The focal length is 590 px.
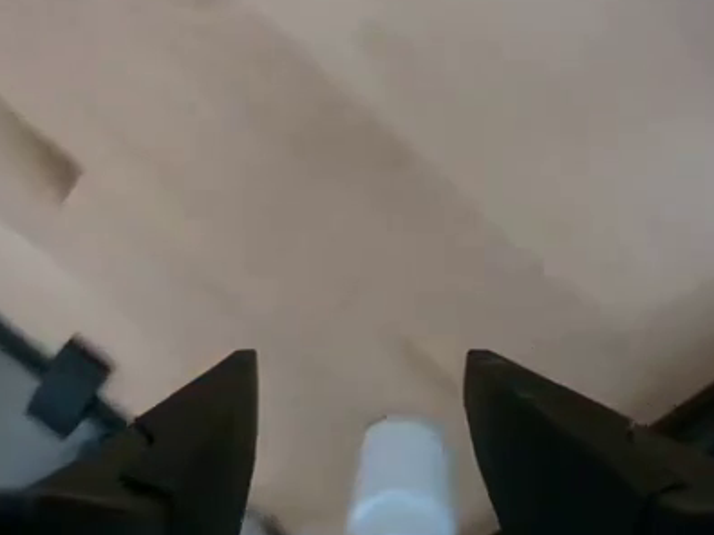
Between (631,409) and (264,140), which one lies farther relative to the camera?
(631,409)

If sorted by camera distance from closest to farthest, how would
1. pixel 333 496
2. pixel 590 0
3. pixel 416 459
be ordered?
pixel 590 0 → pixel 416 459 → pixel 333 496

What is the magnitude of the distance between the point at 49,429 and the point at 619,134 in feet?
0.948

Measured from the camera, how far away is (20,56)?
22.4 cm

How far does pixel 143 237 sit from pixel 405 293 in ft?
0.380

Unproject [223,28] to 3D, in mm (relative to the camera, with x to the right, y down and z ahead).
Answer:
(-50, -89, 214)

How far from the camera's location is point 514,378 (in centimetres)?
9.3

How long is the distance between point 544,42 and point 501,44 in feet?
0.047

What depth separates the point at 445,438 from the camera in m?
0.274

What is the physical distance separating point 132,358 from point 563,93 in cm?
21.8

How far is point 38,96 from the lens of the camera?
0.229 m

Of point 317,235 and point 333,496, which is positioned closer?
point 317,235

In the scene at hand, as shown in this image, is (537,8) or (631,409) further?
(631,409)

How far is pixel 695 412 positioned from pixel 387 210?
14.9 centimetres

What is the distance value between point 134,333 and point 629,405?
0.729ft

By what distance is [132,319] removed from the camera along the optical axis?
0.872 ft

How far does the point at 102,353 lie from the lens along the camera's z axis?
0.901 feet

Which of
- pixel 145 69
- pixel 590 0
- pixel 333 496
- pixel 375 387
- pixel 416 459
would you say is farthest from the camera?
pixel 333 496

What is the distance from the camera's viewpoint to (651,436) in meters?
0.074

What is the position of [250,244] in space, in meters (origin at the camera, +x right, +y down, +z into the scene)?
(-0.046, -0.009, 0.246)

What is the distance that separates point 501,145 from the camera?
0.222 metres

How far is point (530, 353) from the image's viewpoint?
253 millimetres

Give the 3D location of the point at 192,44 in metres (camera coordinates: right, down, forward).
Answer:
(-0.062, -0.084, 0.217)
